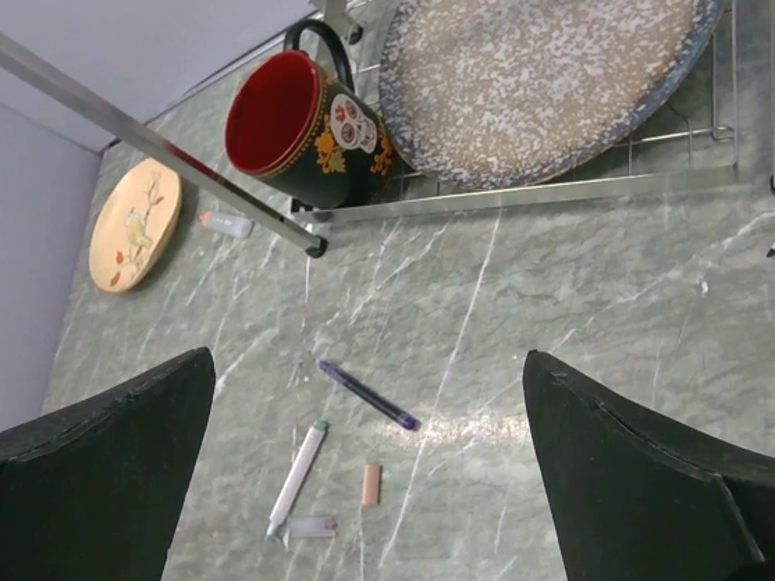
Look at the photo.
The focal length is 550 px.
Relative to the gripper, the white pen @ (297, 478) is on the left.
From the lens, the white pen @ (297, 478) is about 46.6cm away.
